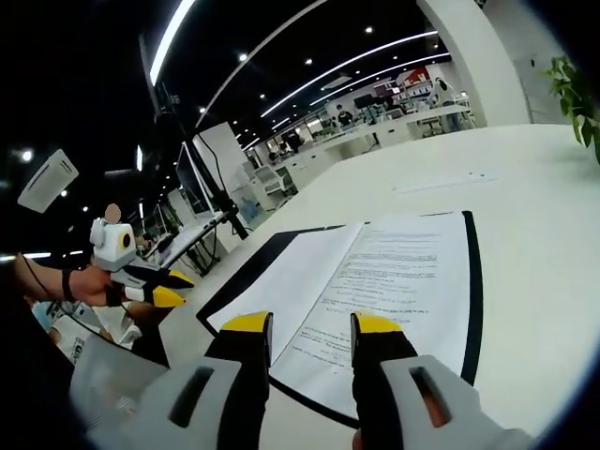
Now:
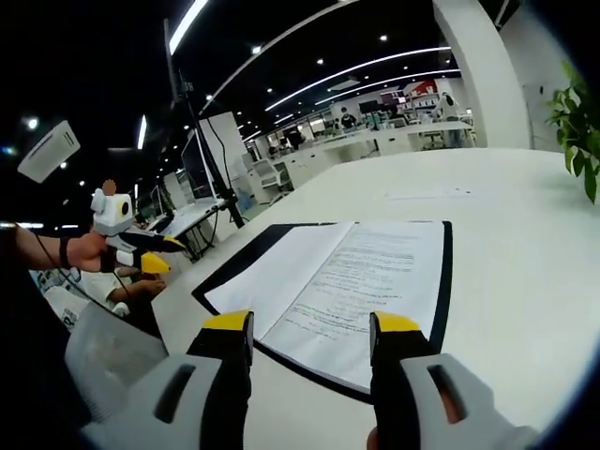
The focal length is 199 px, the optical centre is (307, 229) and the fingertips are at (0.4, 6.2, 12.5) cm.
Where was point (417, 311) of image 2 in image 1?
[447, 325]
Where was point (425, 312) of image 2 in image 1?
[456, 326]
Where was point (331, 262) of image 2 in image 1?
[341, 273]
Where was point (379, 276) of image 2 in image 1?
[398, 286]
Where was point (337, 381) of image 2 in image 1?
[353, 417]
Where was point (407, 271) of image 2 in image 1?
[430, 276]
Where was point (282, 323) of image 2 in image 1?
[290, 352]
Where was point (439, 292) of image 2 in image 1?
[470, 299]
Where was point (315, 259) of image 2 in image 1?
[323, 270]
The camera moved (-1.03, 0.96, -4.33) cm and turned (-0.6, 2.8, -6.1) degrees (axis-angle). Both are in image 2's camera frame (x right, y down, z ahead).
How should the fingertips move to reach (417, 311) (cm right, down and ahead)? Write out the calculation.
Same point in image 1: (447, 325)
Lens distortion: too large to triangulate
Depth by eye ≈ 18.0 cm
Right of the camera ≈ 12.0 cm
Down from the camera ≈ 9.0 cm
From the fingertips = (right, down, depth) - fingertips = (12.0, 9.0, 18.0) - (0.4, 6.2, 12.5) = (11.6, 2.8, 5.5) cm
Between the fingers? no
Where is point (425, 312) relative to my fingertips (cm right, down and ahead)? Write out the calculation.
Same point in image 1: (456, 326)
Lens distortion: too large to triangulate
Depth by eye ≈ 17.3 cm
Right of the camera ≈ 12.7 cm
Down from the camera ≈ 9.0 cm
From the fingertips = (right, down, depth) - fingertips = (12.7, 9.0, 17.3) - (0.4, 6.2, 12.5) = (12.3, 2.8, 4.8) cm
Between the fingers? no
